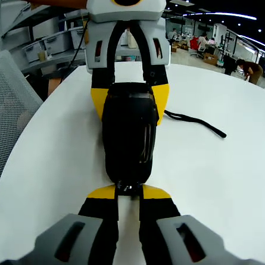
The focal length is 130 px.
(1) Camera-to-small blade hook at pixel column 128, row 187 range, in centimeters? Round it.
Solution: About 11 cm
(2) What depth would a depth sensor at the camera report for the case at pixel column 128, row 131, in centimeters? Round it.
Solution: About 9 cm
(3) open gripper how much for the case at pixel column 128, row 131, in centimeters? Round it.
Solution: About 4 cm
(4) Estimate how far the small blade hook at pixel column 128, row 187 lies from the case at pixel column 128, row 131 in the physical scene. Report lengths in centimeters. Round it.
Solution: About 5 cm
